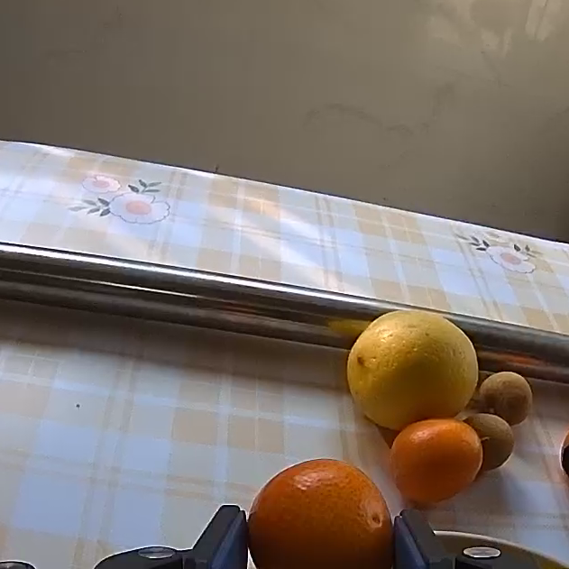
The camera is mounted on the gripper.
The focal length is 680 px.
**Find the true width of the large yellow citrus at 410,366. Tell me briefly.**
I'd put it at 0.058 metres.

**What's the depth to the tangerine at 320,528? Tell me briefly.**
Roughly 0.138 metres from the viewpoint.

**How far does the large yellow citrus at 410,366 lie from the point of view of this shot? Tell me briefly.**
Depth: 0.286 metres.

